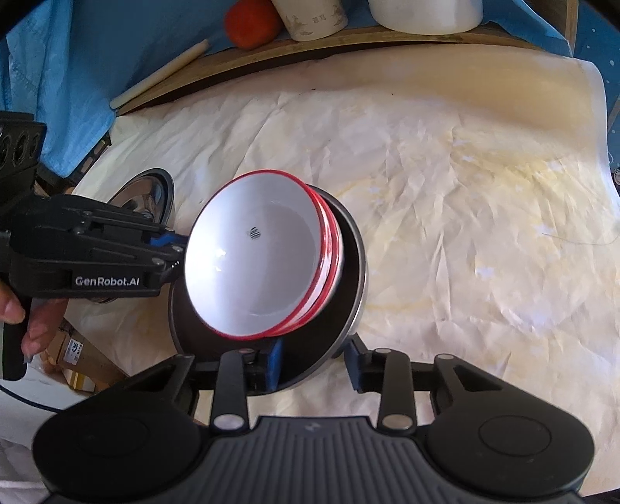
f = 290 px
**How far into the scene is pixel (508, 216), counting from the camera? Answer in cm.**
About 16.1 cm.

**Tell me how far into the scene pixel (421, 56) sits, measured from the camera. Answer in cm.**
About 20.9 cm.

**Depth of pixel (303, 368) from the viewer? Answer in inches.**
About 4.5 in.

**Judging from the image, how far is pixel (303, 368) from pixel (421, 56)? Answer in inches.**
About 11.3 in.

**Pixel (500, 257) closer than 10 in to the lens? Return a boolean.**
True

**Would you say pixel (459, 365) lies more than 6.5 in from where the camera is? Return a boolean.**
False

